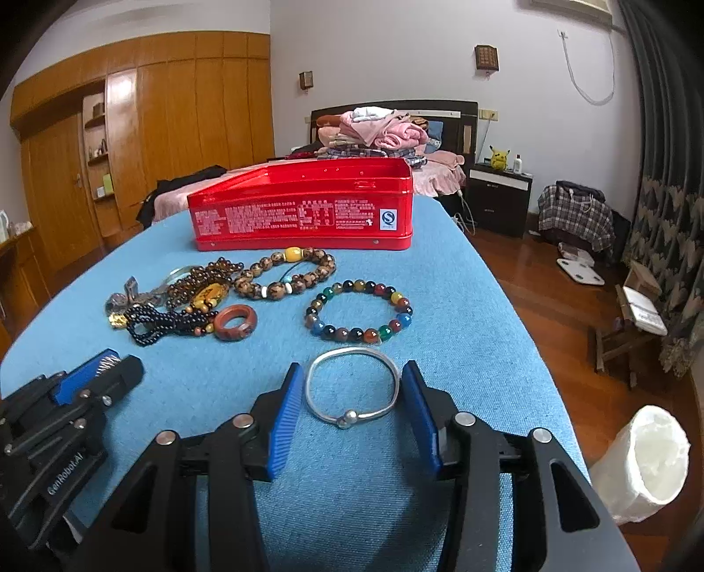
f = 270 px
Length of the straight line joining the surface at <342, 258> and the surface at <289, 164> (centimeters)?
28.8 cm
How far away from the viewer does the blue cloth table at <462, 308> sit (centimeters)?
16.9 cm
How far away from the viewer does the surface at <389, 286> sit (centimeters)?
19.6 cm
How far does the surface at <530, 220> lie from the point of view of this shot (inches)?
71.2 in
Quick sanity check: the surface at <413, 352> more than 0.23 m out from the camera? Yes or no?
no
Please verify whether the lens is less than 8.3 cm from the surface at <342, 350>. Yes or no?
no
